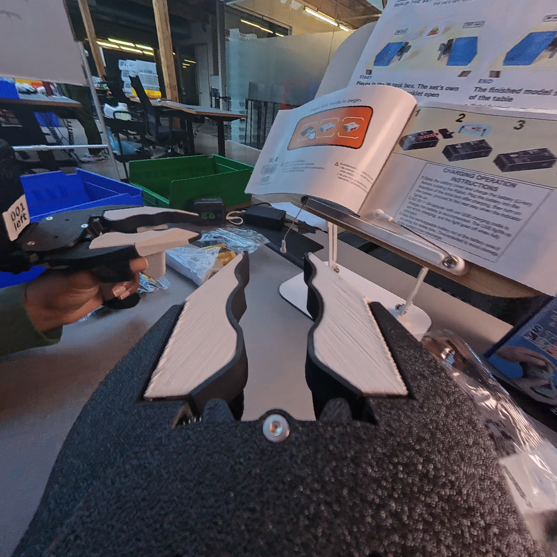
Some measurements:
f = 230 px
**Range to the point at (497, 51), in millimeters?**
About 215 mm

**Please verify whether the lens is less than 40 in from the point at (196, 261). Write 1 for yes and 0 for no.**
1

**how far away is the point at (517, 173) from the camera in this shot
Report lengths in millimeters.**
About 199 mm

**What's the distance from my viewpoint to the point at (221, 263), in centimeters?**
About 42.5 cm

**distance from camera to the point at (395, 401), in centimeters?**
About 6.1 cm

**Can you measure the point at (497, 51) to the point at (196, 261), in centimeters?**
About 43.8 cm

